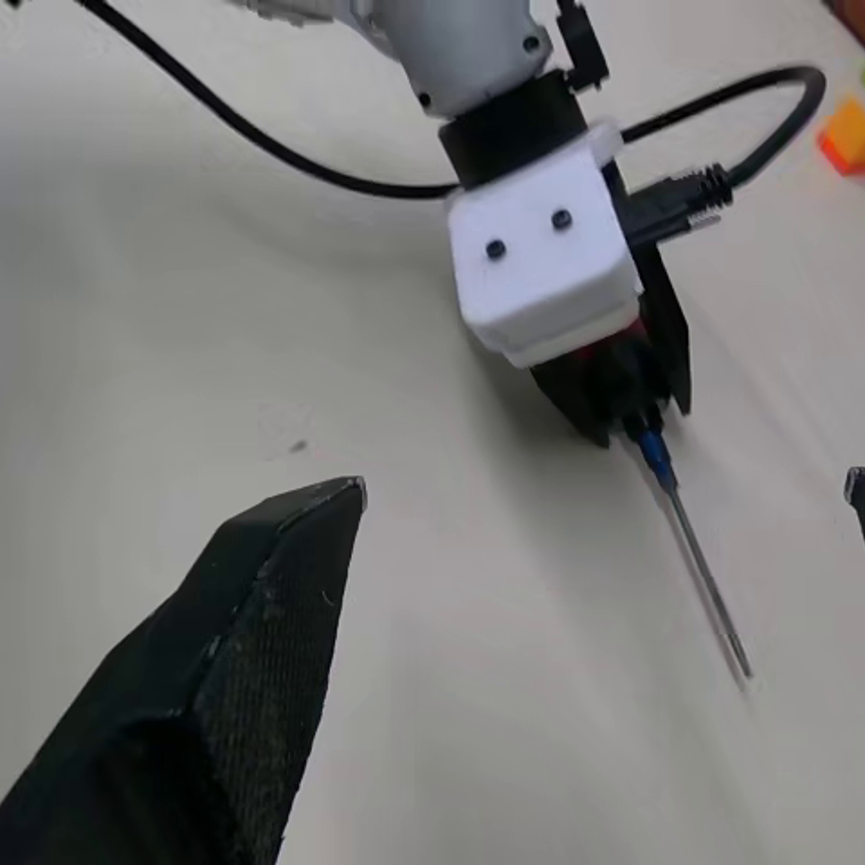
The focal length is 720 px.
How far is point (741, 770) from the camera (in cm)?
24.0
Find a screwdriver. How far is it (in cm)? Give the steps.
Position in the image: (647, 437)
Endpoints: (642, 426), (750, 678)
Size in the image = √((750 - 642)² + (678 - 426)²) = 274 px
True size ≈ 10.2 cm
Depth = focal length × true size / size in the image = 720 × 10.2 / 274 = 26.8 cm
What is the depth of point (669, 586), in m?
0.270
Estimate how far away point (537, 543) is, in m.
0.268
